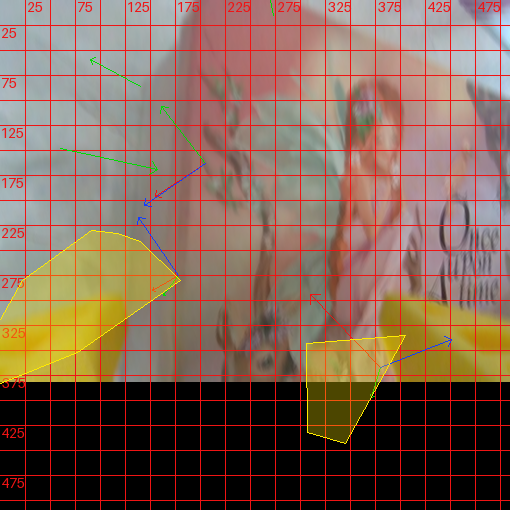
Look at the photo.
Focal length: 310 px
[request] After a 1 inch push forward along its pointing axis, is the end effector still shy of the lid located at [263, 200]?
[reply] No.
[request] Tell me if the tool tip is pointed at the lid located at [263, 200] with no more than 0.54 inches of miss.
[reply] No.
